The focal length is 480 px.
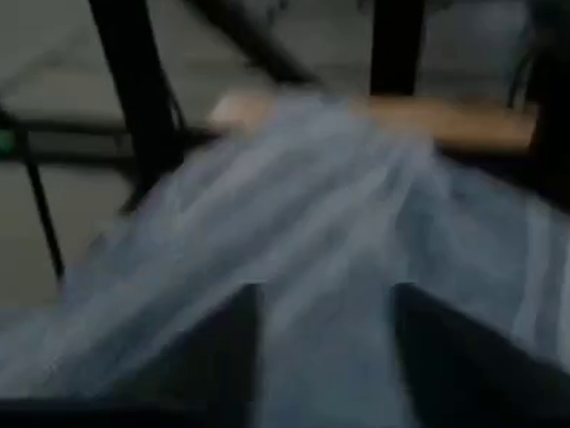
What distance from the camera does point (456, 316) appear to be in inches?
3.40

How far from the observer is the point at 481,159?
0.371m

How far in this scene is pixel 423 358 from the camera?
0.286 ft

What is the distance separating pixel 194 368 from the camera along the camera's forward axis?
0.218ft

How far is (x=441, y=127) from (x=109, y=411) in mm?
386

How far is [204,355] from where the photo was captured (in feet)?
0.232

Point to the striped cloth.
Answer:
(320, 234)

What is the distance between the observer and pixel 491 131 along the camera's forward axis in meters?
0.372

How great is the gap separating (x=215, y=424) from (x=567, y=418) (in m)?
0.043

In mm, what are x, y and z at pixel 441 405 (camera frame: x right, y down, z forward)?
(27, 32, 80)

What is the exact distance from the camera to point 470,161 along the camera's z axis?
0.373 m

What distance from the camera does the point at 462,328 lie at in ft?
0.265

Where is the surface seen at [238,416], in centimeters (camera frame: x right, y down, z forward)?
(-0.8, 3.4, 7.9)
